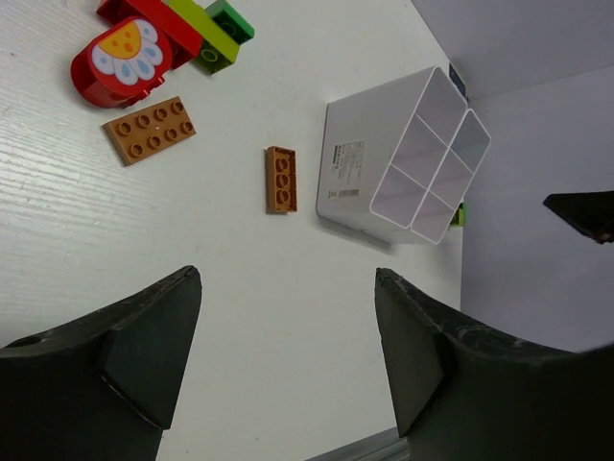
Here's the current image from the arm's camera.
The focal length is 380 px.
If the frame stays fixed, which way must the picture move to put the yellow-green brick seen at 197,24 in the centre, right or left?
right
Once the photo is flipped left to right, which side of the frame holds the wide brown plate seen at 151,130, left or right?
right
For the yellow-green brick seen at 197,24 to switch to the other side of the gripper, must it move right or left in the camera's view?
right
